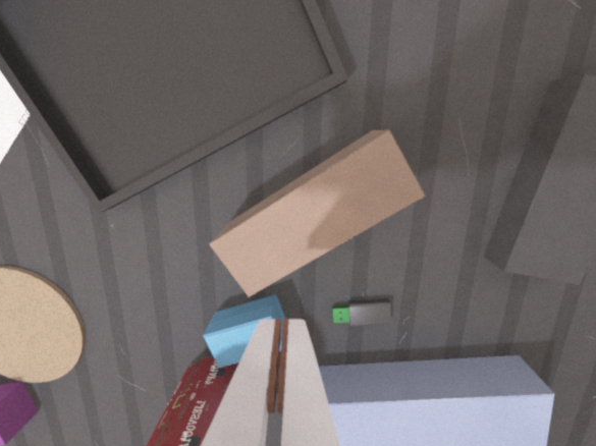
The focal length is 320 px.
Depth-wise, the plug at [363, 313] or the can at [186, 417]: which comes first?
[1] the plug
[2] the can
[2] the can
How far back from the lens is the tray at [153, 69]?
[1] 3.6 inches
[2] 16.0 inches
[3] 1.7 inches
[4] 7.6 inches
[4] 7.6 inches
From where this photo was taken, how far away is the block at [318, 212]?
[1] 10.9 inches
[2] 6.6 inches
[2] 6.6 inches
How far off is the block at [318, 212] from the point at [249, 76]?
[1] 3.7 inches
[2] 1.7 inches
[1] 3.7 inches
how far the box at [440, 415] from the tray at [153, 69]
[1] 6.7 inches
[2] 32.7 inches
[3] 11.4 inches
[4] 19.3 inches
[3] 11.4 inches
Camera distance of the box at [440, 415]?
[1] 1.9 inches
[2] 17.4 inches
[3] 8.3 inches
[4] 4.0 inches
[3] 8.3 inches
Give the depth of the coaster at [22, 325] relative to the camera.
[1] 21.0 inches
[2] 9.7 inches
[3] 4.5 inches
[2] 9.7 inches
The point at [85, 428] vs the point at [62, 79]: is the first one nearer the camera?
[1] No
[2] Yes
[1] No
